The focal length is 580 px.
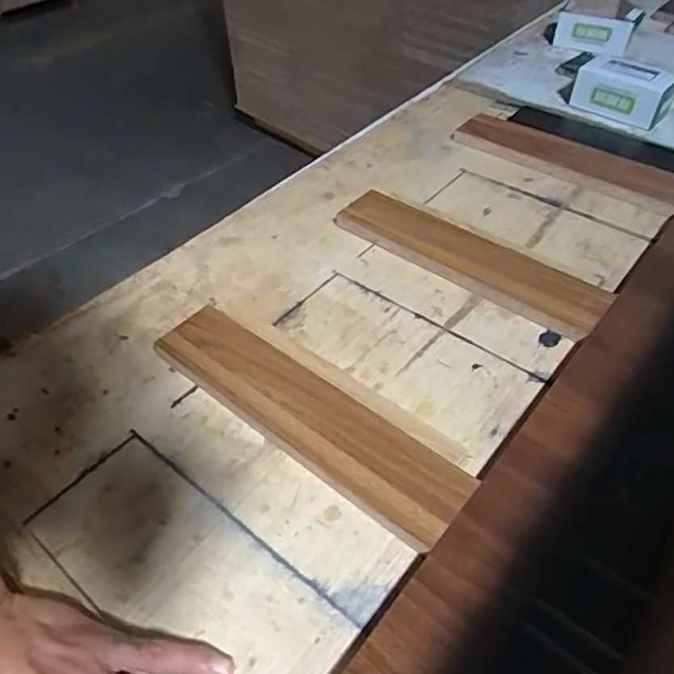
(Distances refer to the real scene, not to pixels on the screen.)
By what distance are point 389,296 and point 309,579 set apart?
0.264 m

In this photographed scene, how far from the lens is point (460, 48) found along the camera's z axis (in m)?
1.597

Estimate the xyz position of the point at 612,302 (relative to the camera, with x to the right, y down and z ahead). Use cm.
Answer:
(24.0, -3.0, 50.3)

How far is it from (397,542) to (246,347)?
193 mm

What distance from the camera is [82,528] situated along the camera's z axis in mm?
380

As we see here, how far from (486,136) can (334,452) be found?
49.9 centimetres

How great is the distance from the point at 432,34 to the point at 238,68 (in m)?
0.934

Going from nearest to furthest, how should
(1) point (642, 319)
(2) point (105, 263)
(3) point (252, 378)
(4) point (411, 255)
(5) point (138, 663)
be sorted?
(5) point (138, 663) → (3) point (252, 378) → (1) point (642, 319) → (4) point (411, 255) → (2) point (105, 263)

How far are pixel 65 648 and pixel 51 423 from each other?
19.1 centimetres

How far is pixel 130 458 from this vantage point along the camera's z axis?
416mm

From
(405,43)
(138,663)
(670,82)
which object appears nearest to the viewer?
(138,663)

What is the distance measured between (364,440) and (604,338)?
0.739ft

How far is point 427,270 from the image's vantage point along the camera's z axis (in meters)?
0.555

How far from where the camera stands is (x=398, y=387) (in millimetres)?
456

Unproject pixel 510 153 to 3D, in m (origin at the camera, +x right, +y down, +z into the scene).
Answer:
(0.210, -0.222, 0.698)

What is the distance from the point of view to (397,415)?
0.427m

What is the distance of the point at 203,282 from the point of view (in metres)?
0.543

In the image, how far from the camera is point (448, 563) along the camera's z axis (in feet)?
1.140

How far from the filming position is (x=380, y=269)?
0.562 m

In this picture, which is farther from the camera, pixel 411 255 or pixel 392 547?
pixel 411 255

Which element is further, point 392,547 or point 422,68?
point 422,68

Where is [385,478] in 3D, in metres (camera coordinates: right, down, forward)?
(0.032, 0.094, 0.385)

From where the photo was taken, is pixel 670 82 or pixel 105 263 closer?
pixel 670 82
